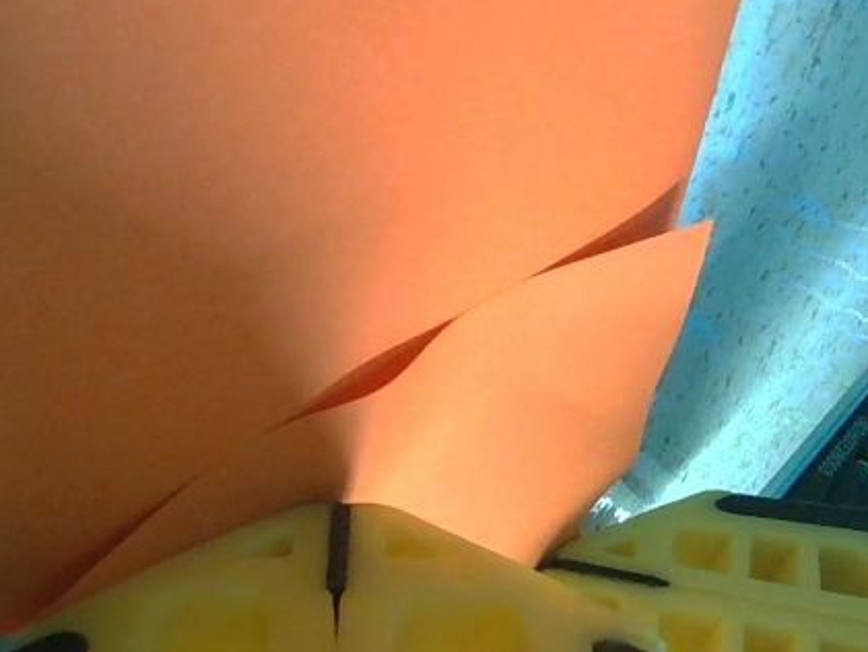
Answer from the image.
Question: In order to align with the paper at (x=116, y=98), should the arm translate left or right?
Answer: left

